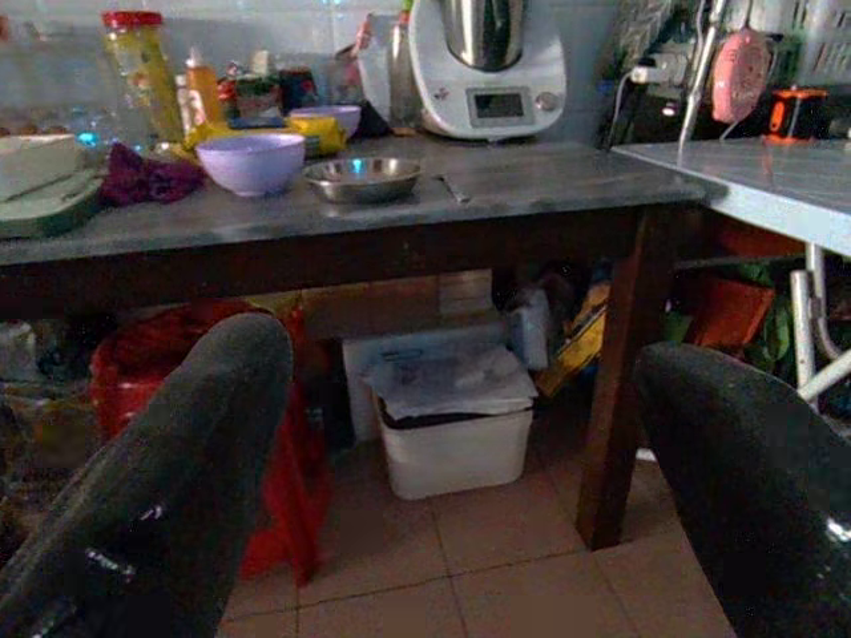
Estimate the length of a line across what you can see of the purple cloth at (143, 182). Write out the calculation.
Physical size: about 10.8 cm
Opposite edges: (107, 172), (187, 194)
Apparent size = sqrt((187 - 107)^2 + (194 - 172)^2) = 83 px
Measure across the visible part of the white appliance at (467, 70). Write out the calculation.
Physical size: about 27.5 cm
Opposite edges: (414, 70), (564, 70)
Apparent size = 564 - 414 = 150 px
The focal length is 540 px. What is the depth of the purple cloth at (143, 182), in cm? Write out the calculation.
Distance = focal length * physical size / apparent size = 540 * 10.8 / 83 = 70.3 cm
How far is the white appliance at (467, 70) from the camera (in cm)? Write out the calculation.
Distance = focal length * physical size / apparent size = 540 * 27.5 / 150 = 99.0 cm
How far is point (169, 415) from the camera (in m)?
0.068
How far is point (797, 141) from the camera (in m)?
0.927
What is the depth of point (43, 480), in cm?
102.0
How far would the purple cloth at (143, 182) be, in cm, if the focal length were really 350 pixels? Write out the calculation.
Distance = focal length * physical size / apparent size = 350 * 10.8 / 83 = 45.5 cm
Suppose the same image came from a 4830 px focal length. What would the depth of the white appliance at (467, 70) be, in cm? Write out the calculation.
Distance = focal length * physical size / apparent size = 4830 * 27.5 / 150 = 885.5 cm
